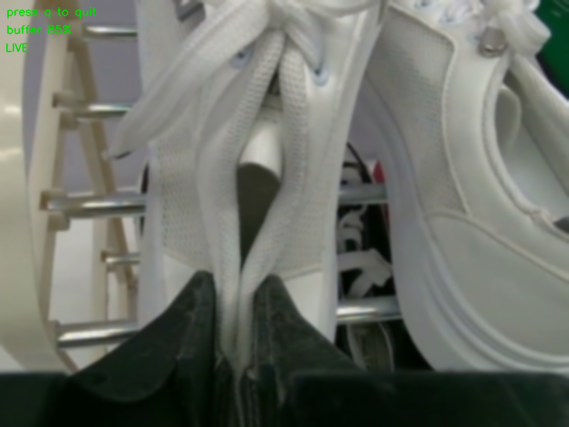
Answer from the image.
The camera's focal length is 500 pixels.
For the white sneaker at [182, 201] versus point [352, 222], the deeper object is point [352, 222].
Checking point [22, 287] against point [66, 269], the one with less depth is point [22, 287].
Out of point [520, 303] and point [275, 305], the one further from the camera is point [520, 303].
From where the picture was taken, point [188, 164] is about 14cm away.
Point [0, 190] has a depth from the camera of 15cm.
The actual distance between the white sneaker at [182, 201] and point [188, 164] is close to 1cm.
